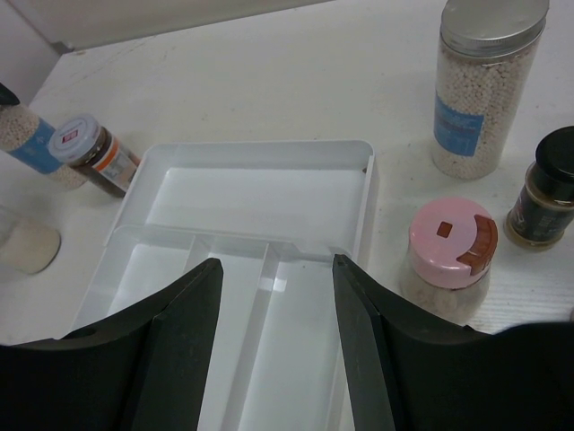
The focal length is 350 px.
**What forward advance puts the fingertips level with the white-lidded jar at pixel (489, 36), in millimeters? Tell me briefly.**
Estimated 130 mm.

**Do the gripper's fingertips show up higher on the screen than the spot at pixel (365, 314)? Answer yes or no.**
Yes.

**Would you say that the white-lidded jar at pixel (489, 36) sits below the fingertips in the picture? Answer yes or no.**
No.

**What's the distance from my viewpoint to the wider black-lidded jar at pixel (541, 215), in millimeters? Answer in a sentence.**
Its depth is about 236 mm.

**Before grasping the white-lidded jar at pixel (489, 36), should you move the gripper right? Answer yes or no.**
Yes.

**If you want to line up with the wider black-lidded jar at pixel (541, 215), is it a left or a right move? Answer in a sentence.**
I'm going with right.

